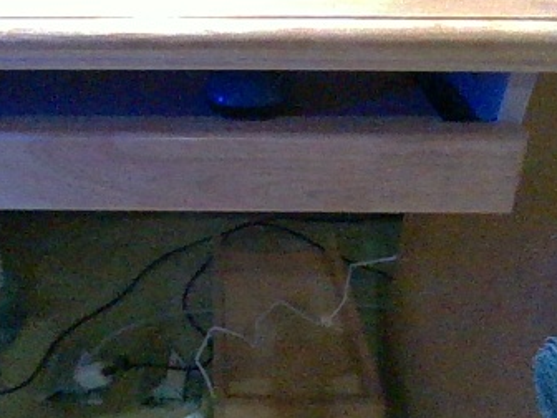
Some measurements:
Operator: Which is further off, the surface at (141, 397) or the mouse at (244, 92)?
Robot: the surface at (141, 397)
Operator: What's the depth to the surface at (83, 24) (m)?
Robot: about 0.331 metres
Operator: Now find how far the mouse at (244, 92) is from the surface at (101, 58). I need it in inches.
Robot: about 3.1 inches
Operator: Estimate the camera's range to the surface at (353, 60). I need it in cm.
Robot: about 33.8 centimetres
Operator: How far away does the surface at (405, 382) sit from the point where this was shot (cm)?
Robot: about 97.5 centimetres
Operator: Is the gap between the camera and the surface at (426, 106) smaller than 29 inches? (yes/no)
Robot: yes
